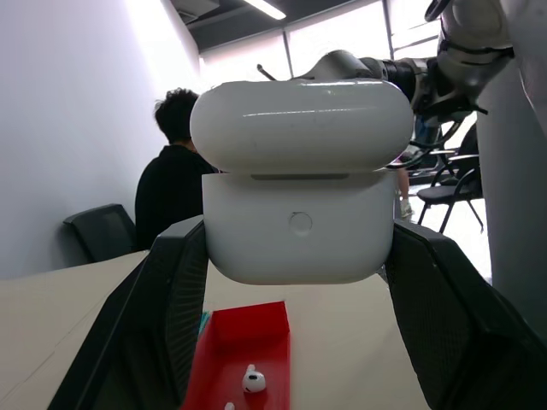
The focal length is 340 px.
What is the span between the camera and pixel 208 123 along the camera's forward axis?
7.6 cm

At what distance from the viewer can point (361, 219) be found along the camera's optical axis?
8.6 centimetres

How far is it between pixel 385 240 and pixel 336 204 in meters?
0.01

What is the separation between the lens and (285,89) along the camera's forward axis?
0.07 m

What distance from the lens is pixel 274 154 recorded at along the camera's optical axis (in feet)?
0.25

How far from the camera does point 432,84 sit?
0.37m

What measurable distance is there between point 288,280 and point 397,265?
29 millimetres

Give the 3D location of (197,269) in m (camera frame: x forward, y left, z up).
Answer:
(0.084, 0.019, -0.016)

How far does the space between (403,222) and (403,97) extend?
0.109 feet

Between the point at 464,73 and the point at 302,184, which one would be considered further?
the point at 464,73

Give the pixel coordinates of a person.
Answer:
[176, 171]

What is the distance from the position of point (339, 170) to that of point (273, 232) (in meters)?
0.02

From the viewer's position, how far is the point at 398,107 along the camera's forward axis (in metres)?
0.07

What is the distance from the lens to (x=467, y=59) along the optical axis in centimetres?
33.3

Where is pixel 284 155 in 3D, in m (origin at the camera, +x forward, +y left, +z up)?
(0.076, -0.003, 0.011)

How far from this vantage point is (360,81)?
0.256ft

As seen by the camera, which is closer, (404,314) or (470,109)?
(404,314)
